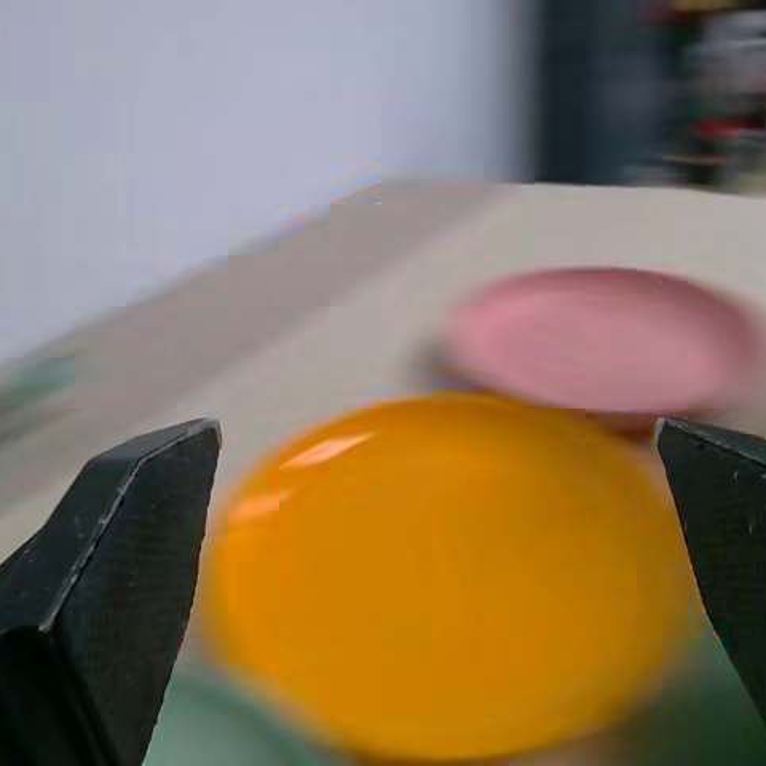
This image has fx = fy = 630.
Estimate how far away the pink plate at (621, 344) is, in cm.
39.0
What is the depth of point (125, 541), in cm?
6.8
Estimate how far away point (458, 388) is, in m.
0.385
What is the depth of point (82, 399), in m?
0.436
